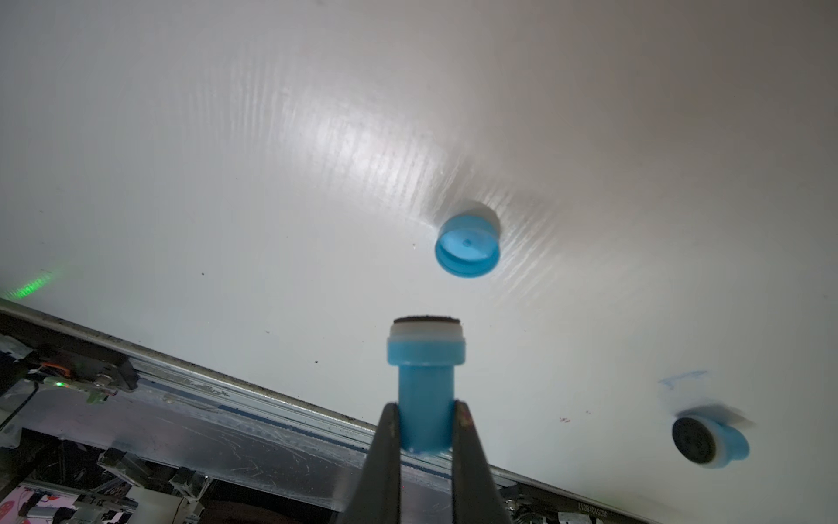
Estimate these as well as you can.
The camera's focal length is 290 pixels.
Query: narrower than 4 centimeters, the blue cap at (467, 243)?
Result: yes
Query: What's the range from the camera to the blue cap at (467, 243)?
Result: 4.5 inches
